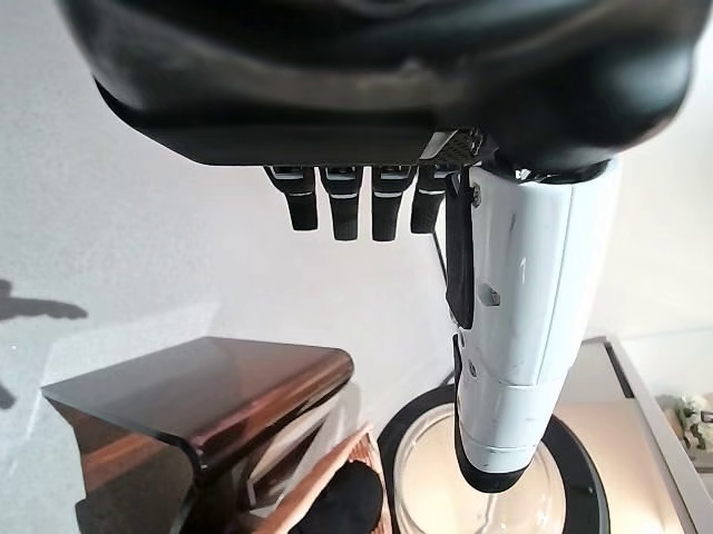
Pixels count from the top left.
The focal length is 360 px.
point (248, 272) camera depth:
32 inches.
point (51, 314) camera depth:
20 inches.
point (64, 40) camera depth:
22 inches.
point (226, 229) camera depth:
31 inches.
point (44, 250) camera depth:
20 inches.
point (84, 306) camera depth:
21 inches.
